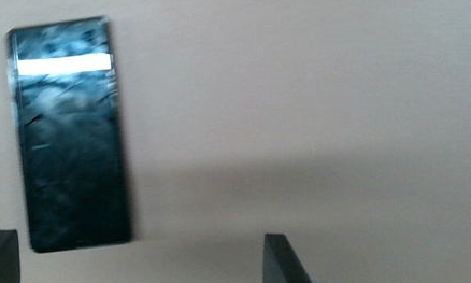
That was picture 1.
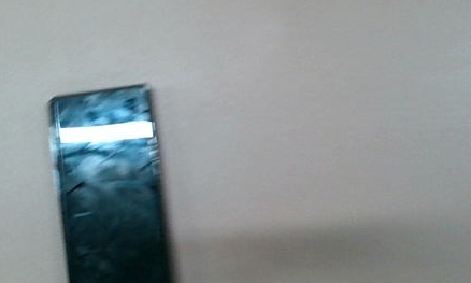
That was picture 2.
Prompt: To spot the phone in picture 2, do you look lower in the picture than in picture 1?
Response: Yes

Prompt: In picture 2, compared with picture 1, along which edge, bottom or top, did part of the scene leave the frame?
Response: Bottom

